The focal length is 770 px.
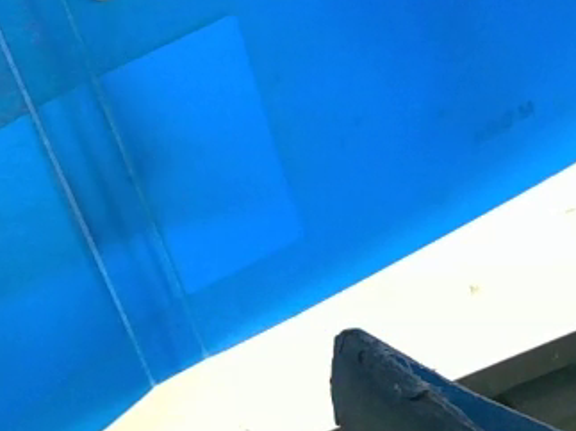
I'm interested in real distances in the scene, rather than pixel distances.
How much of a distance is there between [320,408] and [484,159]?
102mm

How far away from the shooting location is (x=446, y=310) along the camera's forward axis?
0.971 feet

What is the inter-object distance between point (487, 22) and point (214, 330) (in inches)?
5.11

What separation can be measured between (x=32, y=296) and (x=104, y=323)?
0.024 metres

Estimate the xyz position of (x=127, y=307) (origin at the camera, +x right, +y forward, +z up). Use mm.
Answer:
(-47, 219, -27)

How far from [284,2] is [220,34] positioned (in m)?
0.021

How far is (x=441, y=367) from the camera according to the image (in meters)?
0.306

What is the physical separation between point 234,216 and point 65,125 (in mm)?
60

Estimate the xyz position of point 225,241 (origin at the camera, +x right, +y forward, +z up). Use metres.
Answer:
(-0.019, 0.232, -0.008)

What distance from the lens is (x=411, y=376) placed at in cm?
11.7

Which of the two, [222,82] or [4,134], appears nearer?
[4,134]

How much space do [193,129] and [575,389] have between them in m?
0.232

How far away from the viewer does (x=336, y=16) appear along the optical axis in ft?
0.753

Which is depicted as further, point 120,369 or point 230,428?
point 230,428

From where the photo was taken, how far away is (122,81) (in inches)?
7.79

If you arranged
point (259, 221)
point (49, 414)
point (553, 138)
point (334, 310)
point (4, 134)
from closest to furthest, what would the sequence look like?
point (4, 134) → point (49, 414) → point (259, 221) → point (334, 310) → point (553, 138)

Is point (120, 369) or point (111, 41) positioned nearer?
point (111, 41)

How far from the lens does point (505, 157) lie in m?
0.286

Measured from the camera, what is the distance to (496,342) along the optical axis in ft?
1.045

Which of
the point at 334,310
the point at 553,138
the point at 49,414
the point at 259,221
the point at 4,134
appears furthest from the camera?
the point at 553,138

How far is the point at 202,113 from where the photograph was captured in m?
0.214

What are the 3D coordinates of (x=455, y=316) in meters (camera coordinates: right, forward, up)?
(0.060, 0.300, -0.037)

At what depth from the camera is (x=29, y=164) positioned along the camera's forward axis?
0.624 feet
